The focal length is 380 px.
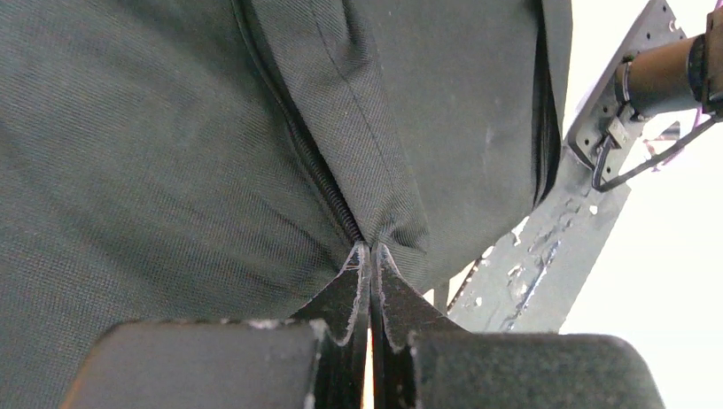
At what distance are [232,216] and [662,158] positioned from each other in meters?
0.38

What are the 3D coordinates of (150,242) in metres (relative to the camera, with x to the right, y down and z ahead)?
(-0.079, 0.014, 0.146)

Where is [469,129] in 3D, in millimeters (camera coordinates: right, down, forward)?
(70, -49, 248)

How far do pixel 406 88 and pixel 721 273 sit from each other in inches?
19.65

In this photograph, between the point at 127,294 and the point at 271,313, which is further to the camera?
the point at 271,313

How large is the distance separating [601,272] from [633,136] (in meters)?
0.14

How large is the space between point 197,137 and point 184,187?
0.02 metres

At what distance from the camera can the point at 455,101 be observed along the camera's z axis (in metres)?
0.24

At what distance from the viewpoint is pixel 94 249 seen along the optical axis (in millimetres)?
137

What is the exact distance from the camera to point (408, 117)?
222 mm

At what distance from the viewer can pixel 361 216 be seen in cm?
17.6

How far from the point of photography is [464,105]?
0.802ft

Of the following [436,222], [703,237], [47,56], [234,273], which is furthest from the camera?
[703,237]

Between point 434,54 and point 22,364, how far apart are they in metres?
0.23

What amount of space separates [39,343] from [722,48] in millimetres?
430

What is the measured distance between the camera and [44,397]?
0.13 meters

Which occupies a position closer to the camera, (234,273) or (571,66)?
(234,273)

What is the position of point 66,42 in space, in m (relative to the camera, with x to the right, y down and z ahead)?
(-0.099, -0.054, 0.130)

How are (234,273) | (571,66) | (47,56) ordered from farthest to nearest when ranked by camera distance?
(571,66)
(234,273)
(47,56)

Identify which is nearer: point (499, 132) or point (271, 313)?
point (271, 313)

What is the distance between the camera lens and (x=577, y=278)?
0.35 metres

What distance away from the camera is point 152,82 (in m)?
0.14

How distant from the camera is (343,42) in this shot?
0.578ft
